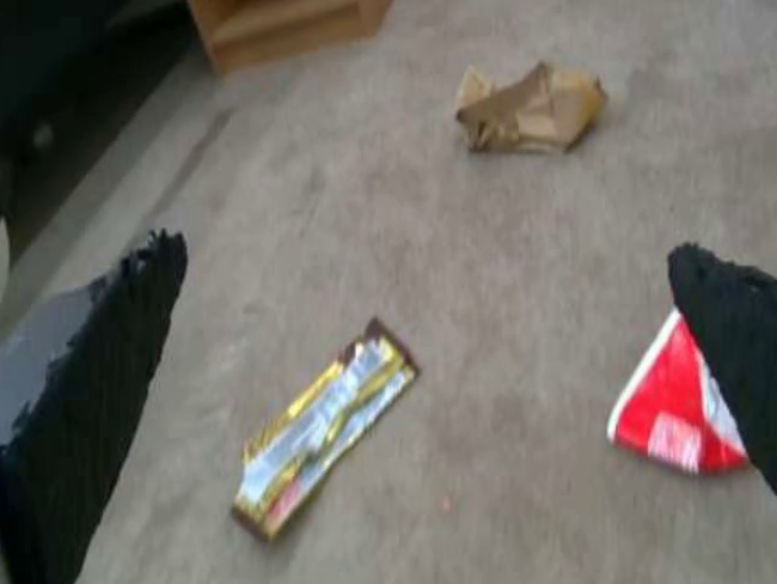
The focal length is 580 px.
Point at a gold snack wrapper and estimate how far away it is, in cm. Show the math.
Location: (298, 449)
Edge pixels: (290, 403), (344, 452)
Size in pixels = √((344 − 290)² + (452 − 403)²) = 73 px
Actual size ≈ 6.7 cm
Distance from the camera = focal length × actual size ÷ size in pixels = 580 × 6.7 ÷ 73 = 53.2 cm
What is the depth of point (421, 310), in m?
0.62
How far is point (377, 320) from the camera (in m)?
0.62
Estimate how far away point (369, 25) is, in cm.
114.1
